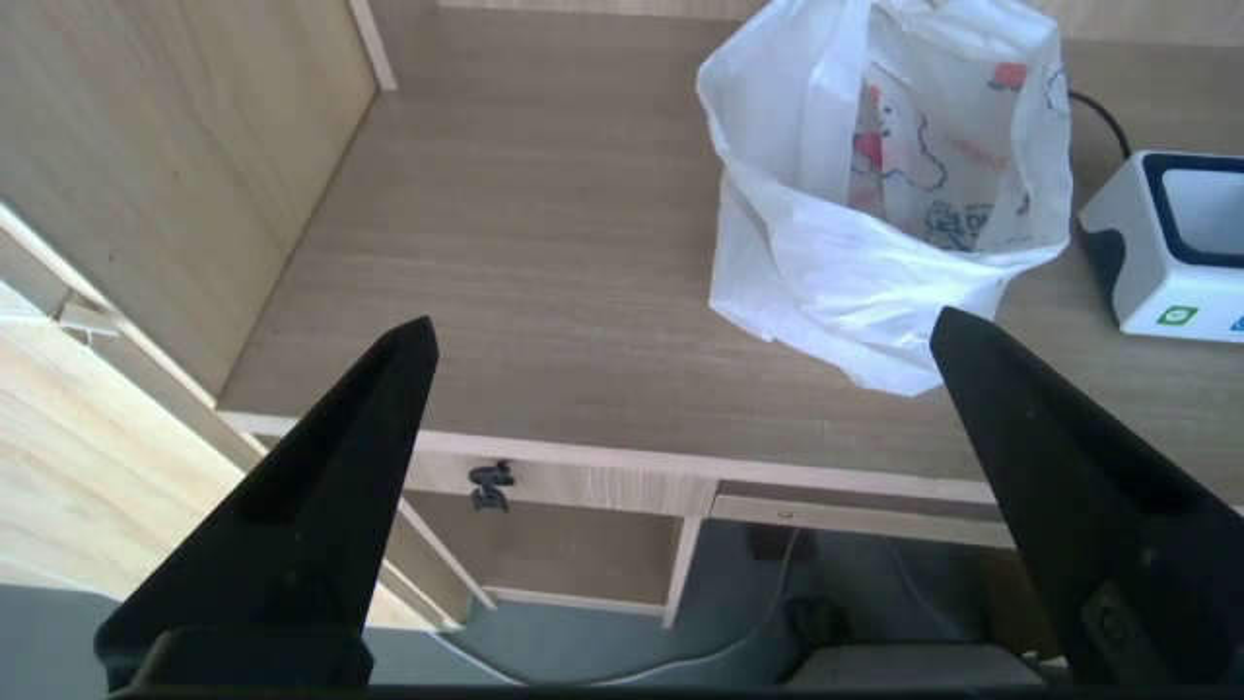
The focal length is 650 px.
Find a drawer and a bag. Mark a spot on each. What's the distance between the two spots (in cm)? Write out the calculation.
Drawer: pixel (564, 485), depth ≈ 46.2 cm
Bag: pixel (887, 109), depth ≈ 50.1 cm
Difference across the image ≈ 37.8 cm
Depth difference = 50.1 - 46.2 = 3.9 cm
Straight-line distance = √(difference across the image² + depth difference²) = √(37.8² + 3.9²) = 38.0 cm
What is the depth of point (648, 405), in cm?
38.9
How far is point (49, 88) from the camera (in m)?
0.272
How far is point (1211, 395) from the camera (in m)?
0.396
